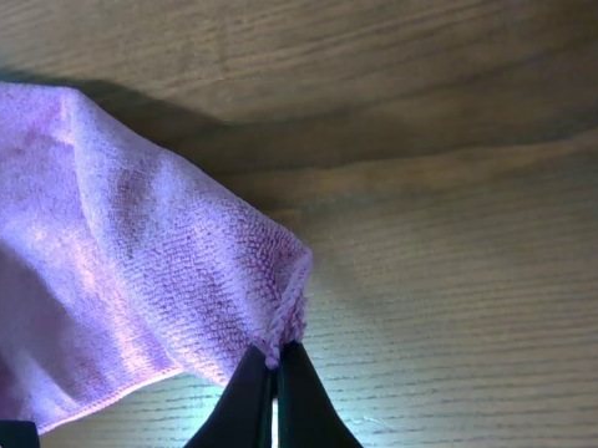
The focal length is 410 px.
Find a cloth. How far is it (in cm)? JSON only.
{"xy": [15, 205], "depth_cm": 23.8}
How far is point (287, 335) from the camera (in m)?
0.09
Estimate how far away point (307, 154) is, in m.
0.21
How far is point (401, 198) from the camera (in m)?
0.20
